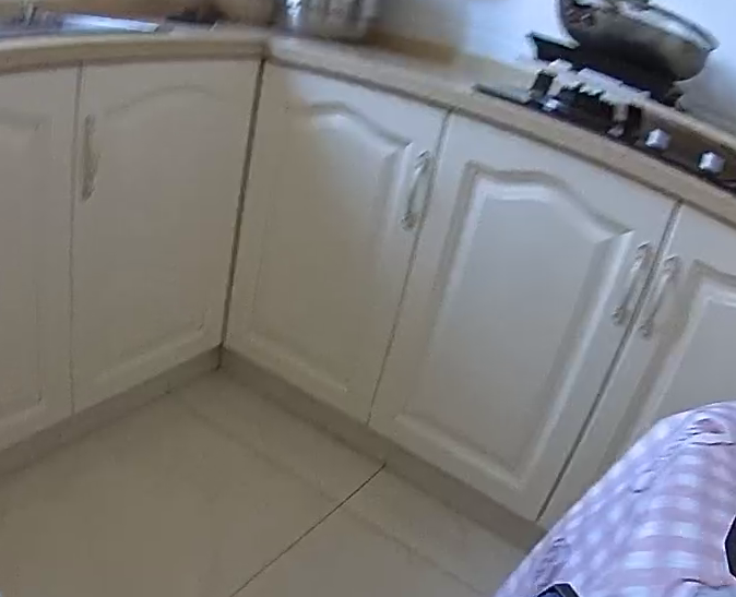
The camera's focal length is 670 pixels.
[request] I'm trying to figure out if the spot at column 639, row 372 or the spot at column 329, row 478 is closer to the camera. Which?
[reply] the spot at column 639, row 372
[request] Can you tell how far the spot at column 118, row 249 is from the camera? Round it.
[reply] 45 inches
[request] i need the depth for the spot at column 55, row 418
Round it.
[reply] 46 inches
[request] Answer this for the image: the spot at column 285, row 405 closer to the camera than the spot at column 263, row 56? Return a boolean.
[reply] false
[request] Could you tell me how far apart the spot at column 118, row 249 and the spot at column 329, row 478 really are? Round it.
[reply] 24 inches
[request] Would the spot at column 660, row 455 be more than 30 inches from the camera in this shot? Return a boolean.
[reply] false
